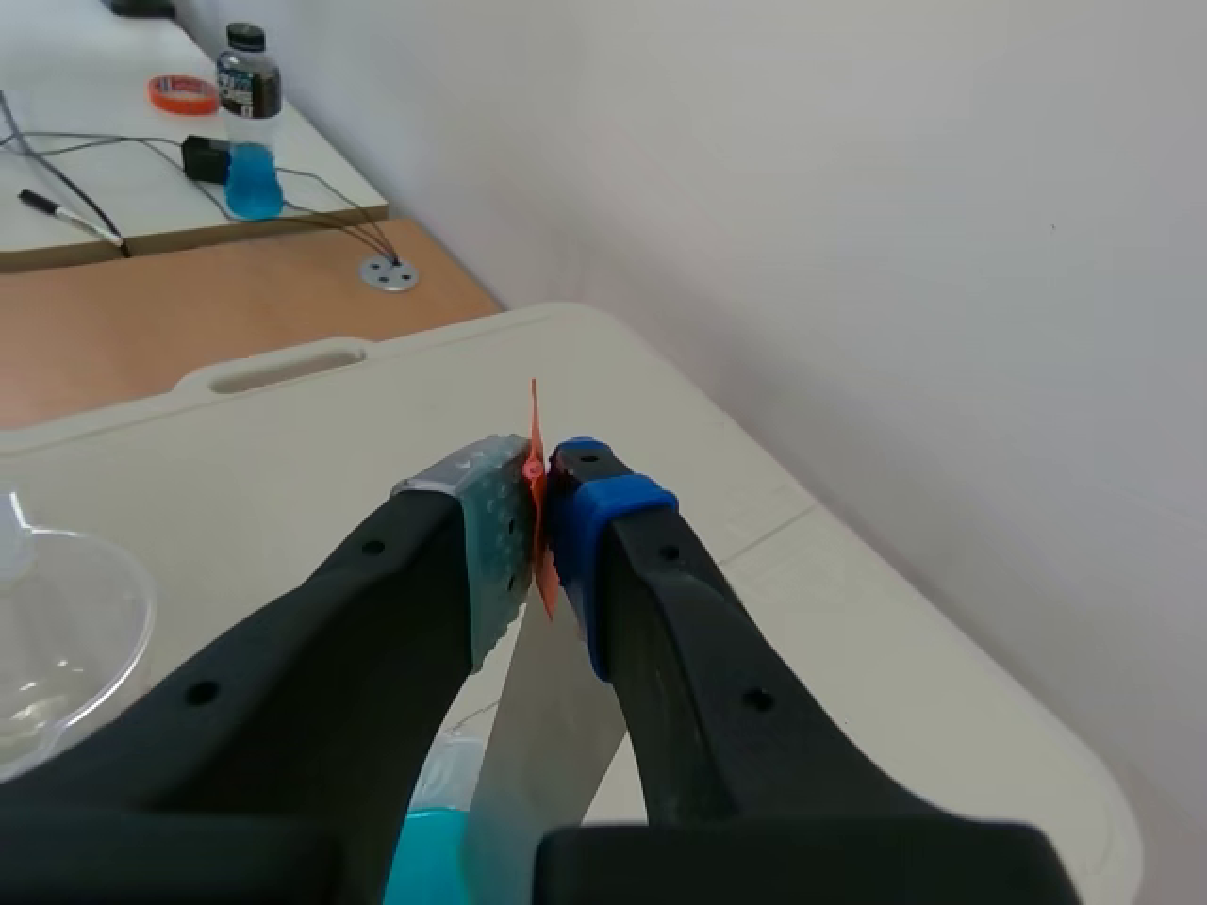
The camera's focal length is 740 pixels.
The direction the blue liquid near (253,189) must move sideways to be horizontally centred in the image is right.
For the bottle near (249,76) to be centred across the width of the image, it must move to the right.
